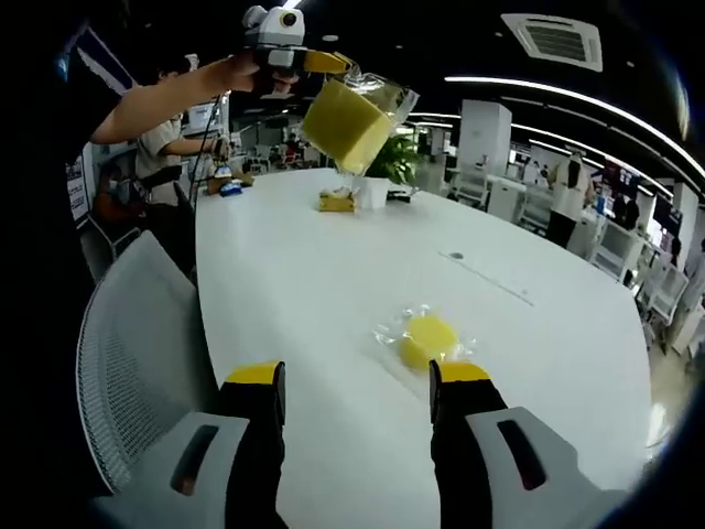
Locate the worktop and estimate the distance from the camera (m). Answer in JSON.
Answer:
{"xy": [320, 287], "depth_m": 0.450}

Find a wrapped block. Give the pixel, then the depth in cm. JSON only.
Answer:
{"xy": [427, 339], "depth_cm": 28.7}

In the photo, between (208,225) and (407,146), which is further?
(407,146)

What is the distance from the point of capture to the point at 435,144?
5100 millimetres

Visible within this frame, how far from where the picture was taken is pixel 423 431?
0.20 m

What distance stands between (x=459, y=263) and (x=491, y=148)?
5.27 metres

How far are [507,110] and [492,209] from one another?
3.60 m

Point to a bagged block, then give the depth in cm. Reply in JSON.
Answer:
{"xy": [346, 123], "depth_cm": 19.6}

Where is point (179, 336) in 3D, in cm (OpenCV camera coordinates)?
(-28.7, 12.4, 28.6)

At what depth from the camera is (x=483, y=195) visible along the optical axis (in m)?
2.87

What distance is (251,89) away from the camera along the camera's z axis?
25.7 centimetres

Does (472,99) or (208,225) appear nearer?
(208,225)

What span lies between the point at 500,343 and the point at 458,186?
138.41 inches

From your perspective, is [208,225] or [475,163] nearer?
[208,225]

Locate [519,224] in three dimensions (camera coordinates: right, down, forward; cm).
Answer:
(222.1, -49.1, 254.2)

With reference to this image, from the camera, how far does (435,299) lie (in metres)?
0.43

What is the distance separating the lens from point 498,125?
12.662 feet

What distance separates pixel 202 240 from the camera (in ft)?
2.00

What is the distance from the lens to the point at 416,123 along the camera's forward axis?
530.9 centimetres

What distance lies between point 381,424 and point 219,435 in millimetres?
230
